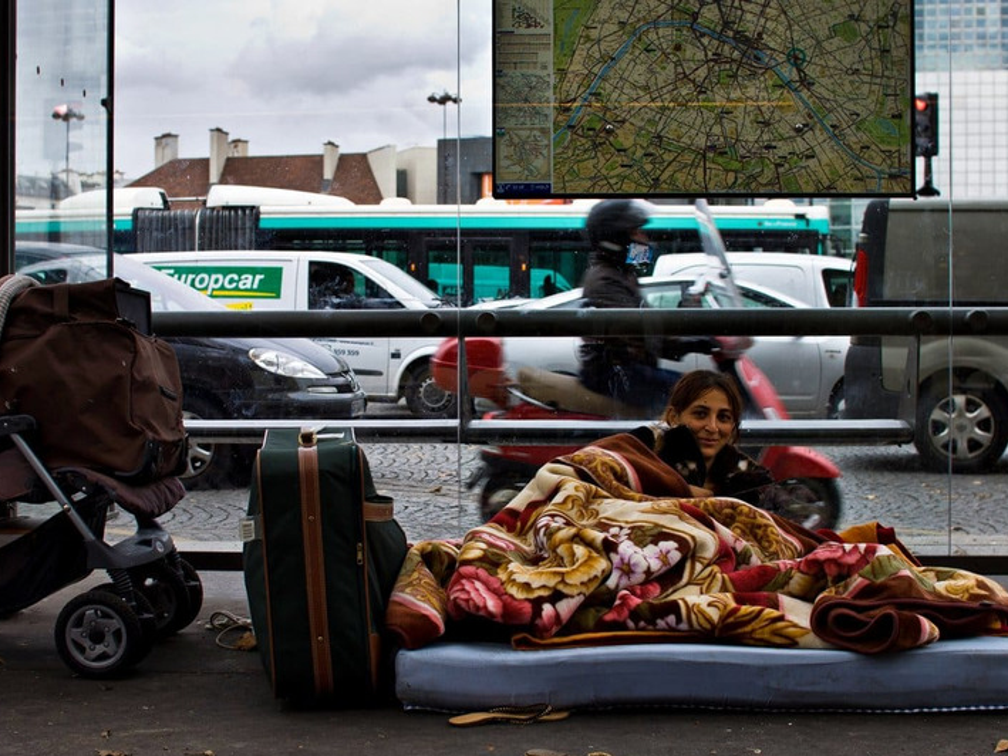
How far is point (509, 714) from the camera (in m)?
4.371
